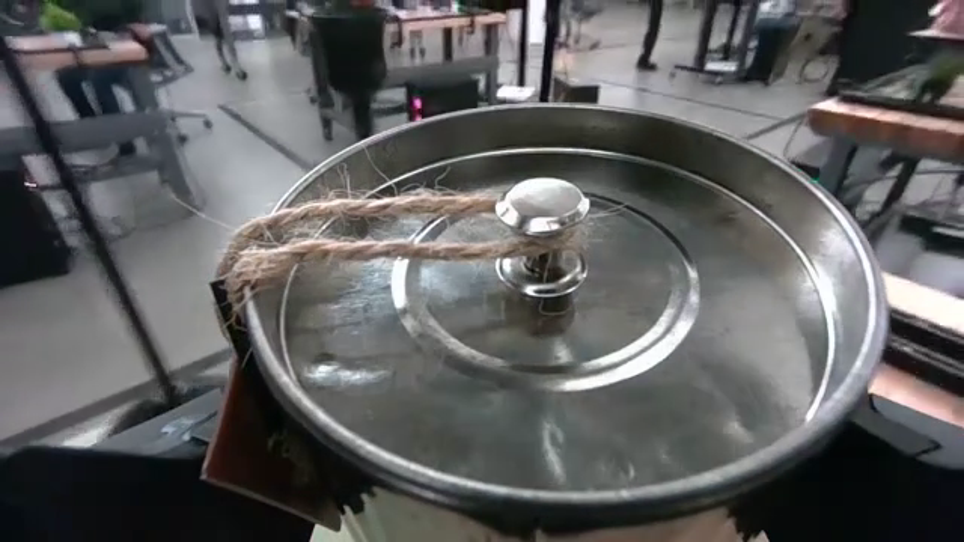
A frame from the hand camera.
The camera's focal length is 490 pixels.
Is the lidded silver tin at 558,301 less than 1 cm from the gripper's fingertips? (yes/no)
No.
